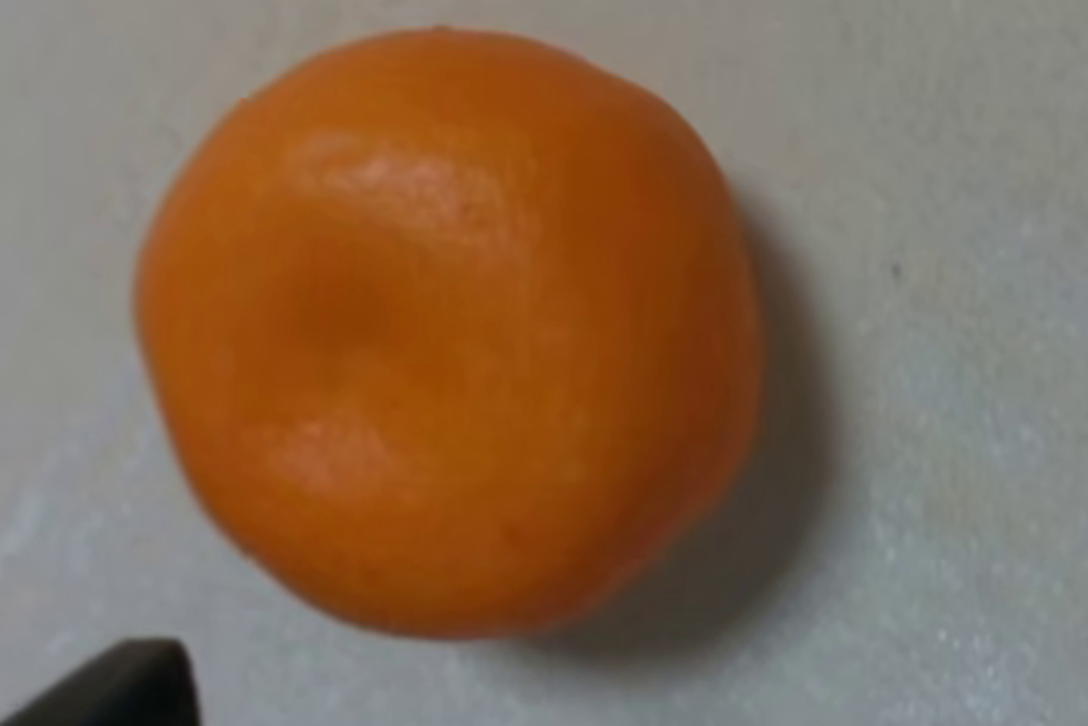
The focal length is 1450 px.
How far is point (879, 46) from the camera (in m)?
0.204
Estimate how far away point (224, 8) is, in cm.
21.6
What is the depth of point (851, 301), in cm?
20.8
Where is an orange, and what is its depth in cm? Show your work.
Position in the image: (448, 303)
Edges: (372, 38), (536, 630)
Size in the image = sqrt((536 - 372)^2 + (630 - 38)^2) = 614 px
Physical size ≈ 7.1 cm
Distance from the camera = focal length * physical size / size in the image = 1450 * 7.1 / 614 = 16.8 cm
